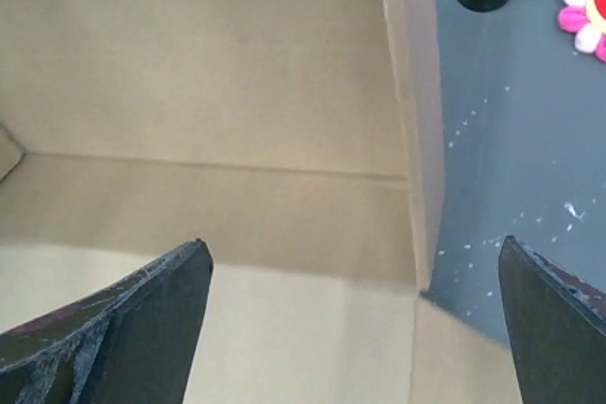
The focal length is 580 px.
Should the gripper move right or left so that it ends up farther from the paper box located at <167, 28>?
right
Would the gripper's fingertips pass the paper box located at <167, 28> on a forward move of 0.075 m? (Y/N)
N
